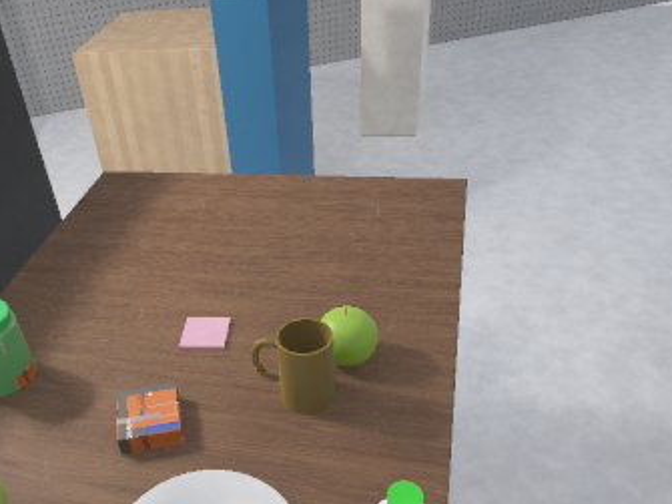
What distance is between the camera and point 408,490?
590mm

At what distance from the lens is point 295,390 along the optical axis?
2.674 ft

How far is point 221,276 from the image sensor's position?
108.8 cm

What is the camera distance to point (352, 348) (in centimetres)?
86.5

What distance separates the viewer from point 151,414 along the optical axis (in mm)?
801

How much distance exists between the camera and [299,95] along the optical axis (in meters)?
2.45

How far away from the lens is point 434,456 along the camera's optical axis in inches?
30.77

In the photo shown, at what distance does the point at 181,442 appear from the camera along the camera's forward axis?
0.79 meters

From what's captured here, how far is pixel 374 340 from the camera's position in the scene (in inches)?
34.75

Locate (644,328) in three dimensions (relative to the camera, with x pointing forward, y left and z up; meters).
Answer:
(2.290, -0.940, -0.249)
